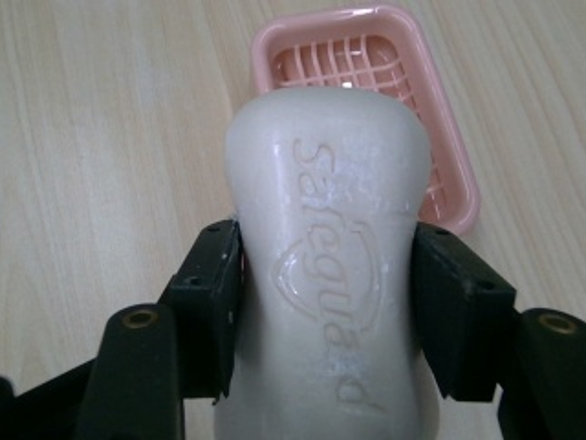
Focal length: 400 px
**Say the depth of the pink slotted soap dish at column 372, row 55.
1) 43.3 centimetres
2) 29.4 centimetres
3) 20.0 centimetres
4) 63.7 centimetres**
3

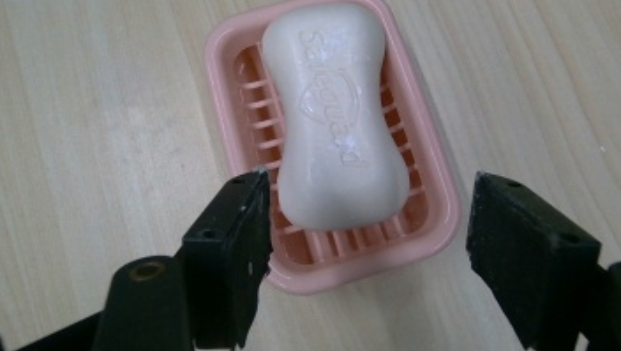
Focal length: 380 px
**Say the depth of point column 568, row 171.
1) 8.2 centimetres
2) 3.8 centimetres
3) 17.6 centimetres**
3

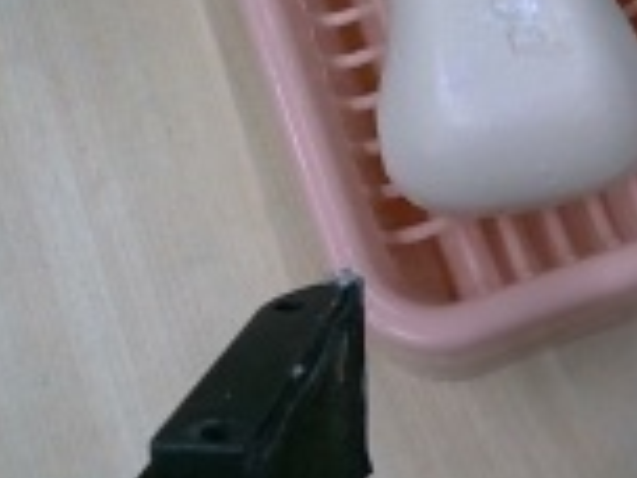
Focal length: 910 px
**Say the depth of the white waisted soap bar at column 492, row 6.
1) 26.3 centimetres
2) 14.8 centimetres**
2

